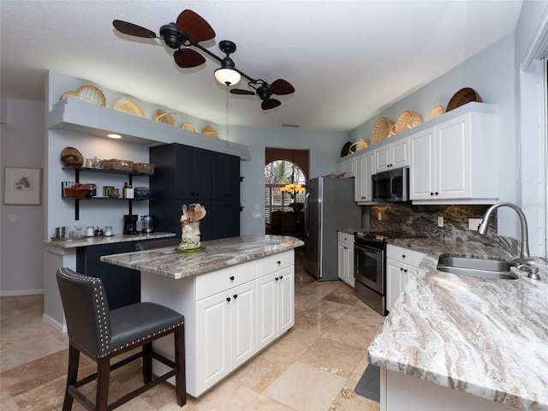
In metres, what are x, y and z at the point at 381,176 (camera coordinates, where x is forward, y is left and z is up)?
(3.70, -1.45, 0.39)

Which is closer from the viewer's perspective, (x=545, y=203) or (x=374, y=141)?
(x=545, y=203)

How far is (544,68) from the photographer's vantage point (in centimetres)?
195

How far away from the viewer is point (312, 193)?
486cm

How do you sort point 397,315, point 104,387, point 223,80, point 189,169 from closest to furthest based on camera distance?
point 397,315
point 104,387
point 223,80
point 189,169

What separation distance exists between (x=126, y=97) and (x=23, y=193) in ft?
7.00

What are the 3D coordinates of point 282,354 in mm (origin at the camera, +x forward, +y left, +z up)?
(2371, -78, -1296)

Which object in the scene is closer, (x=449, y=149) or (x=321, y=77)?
(x=449, y=149)

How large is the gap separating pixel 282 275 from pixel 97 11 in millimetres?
2674

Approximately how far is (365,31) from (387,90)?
1.40m

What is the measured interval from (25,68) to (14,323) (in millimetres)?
2824

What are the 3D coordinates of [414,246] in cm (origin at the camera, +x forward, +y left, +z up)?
(270, -139, -40)

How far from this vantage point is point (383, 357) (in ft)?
2.28

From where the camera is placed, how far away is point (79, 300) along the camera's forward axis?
144 centimetres

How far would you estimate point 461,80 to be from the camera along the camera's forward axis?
2.88m

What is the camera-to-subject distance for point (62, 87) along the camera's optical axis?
124 inches

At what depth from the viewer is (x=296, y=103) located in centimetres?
404

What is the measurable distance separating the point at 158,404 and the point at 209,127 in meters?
4.12

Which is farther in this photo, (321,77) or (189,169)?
(189,169)

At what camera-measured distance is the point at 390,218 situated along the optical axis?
419 cm

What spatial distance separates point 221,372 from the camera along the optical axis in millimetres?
1906

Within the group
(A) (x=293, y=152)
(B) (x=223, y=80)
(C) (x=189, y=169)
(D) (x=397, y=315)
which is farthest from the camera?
(A) (x=293, y=152)

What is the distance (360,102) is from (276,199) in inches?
272
